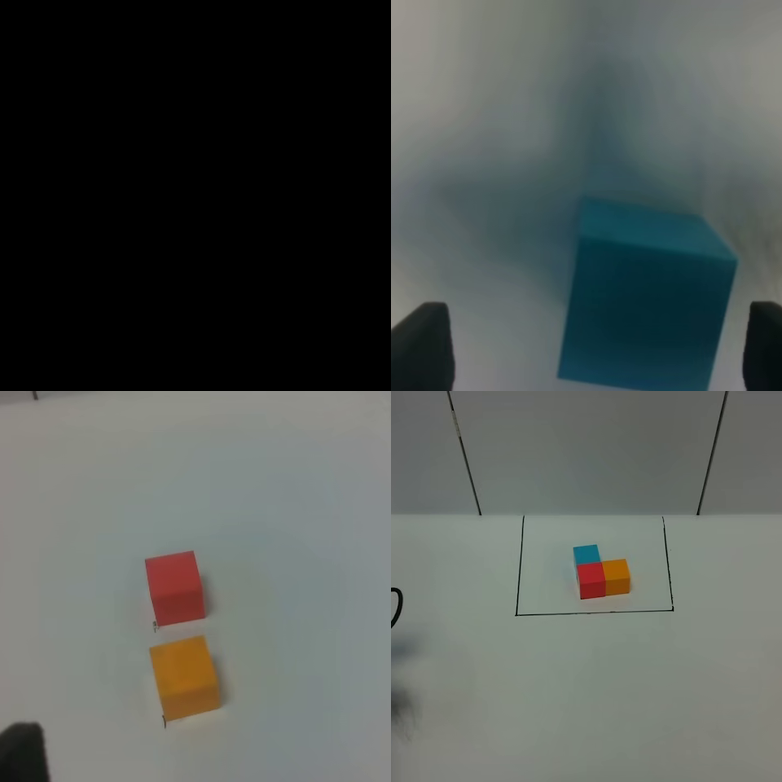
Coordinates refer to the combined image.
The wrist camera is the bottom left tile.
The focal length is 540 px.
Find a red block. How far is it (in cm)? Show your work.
Position in the image: (173, 587)
Opposite edges: (169, 555), (182, 621)
Apparent size = √((182 - 169)² + (621 - 555)²) = 67 px
Real size ≈ 5.6 cm
Distance from the camera = focal length × real size / apparent size = 540 × 5.6 / 67 = 45.1 cm
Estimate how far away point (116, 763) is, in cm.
37.9
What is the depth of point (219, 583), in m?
0.481
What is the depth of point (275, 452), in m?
0.601
